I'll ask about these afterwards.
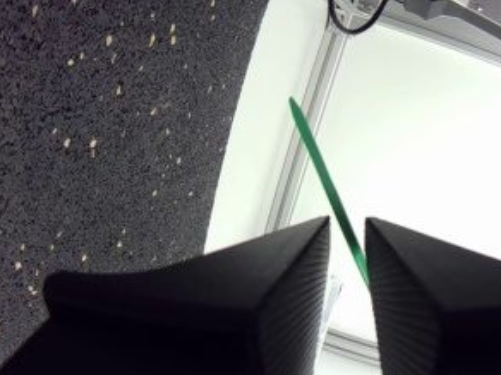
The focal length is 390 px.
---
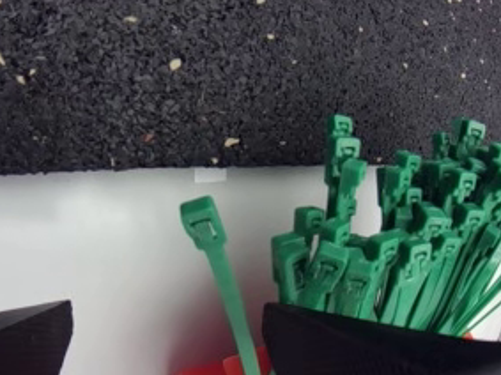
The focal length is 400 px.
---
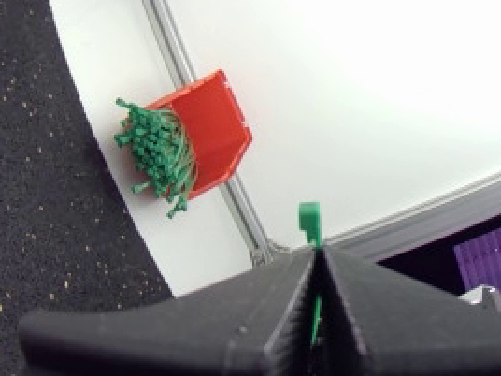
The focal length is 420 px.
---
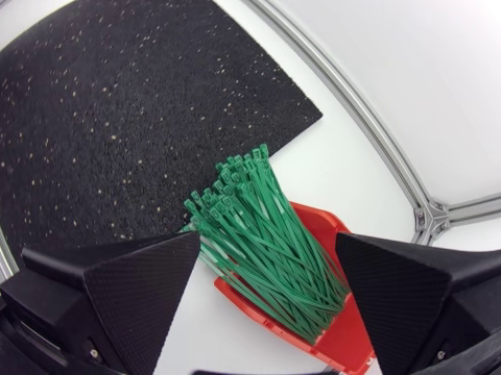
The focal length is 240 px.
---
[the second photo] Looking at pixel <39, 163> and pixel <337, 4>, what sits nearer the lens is pixel <39, 163>.
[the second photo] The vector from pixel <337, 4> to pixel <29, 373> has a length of 18 cm.
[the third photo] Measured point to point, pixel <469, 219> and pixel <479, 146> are 16 cm apart.
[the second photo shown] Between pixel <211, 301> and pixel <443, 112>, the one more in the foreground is pixel <211, 301>.
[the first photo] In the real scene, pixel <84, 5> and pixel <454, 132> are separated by 68 cm, point to point.
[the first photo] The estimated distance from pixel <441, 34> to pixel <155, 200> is 57 cm.
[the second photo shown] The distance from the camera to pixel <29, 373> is 7 cm.
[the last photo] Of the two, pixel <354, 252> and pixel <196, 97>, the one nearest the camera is pixel <354, 252>.
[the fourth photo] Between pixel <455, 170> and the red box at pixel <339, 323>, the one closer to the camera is the red box at pixel <339, 323>.
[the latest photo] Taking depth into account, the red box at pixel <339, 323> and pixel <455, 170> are 40 cm apart.
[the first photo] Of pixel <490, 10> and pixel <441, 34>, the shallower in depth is pixel <490, 10>.
